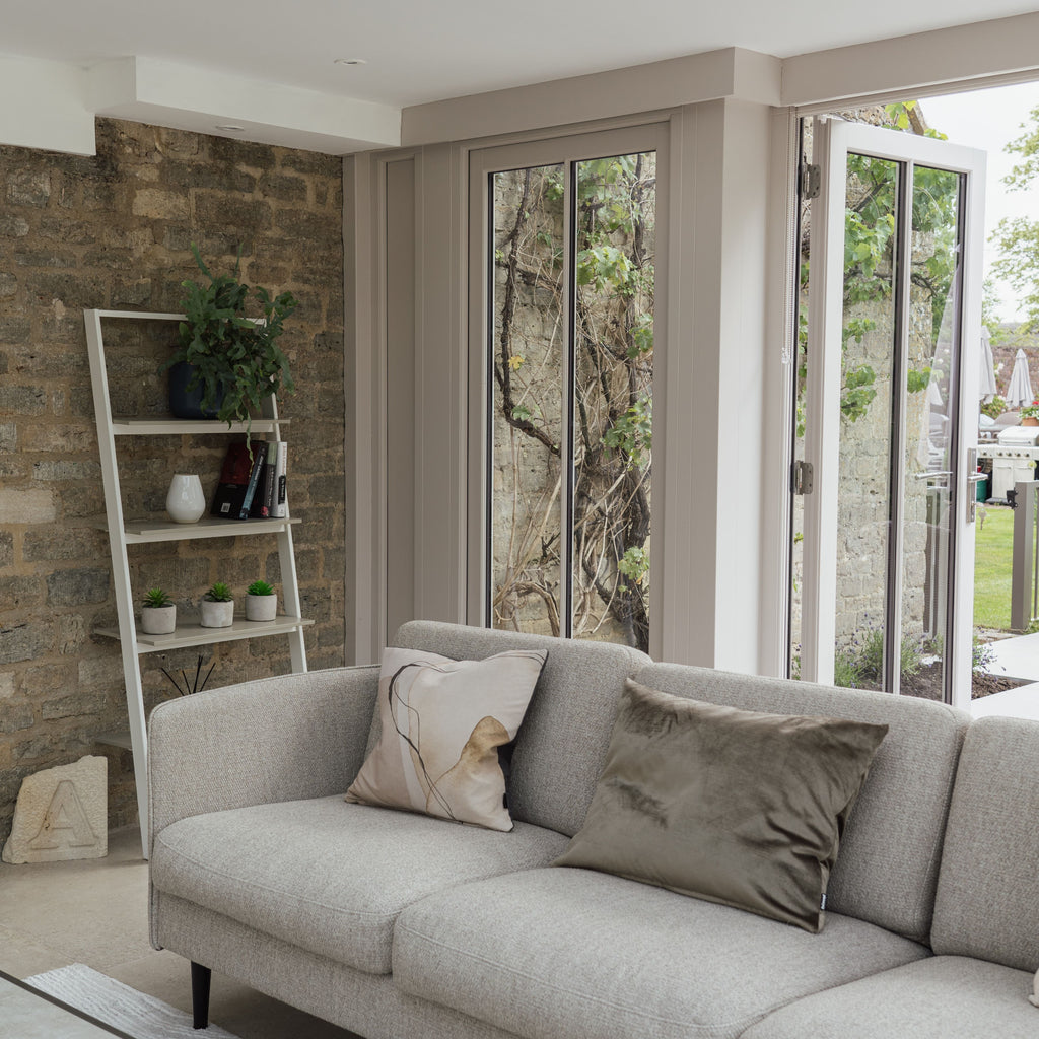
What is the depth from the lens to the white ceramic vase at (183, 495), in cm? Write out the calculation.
Edge pixels: (185, 474), (185, 523)
Real size across the view ≈ 16.1 cm
Size in pixels = 523 - 474 = 49 px
Focal length ≈ 1270 px
Distance from the camera = focal length · real size / size in pixels = 1270 · 16.1 / 49 = 417.3 cm
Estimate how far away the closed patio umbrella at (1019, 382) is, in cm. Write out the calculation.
Edge pixels: (1018, 349), (1028, 406)
Real size across the view ≈ 17.2 cm
Size in pixels = √((1028 - 1018)² + (406 - 349)²) = 58 px
Distance from the camera = focal length · real size / size in pixels = 1270 · 17.2 / 58 = 376.6 cm
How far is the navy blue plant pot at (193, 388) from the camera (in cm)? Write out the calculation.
Edge pixels: (186, 362), (186, 419)
Real size across the view ≈ 18.9 cm
Size in pixels = 419 - 362 = 57 px
Distance from the camera = focal length · real size / size in pixels = 1270 · 18.9 / 57 = 421.1 cm
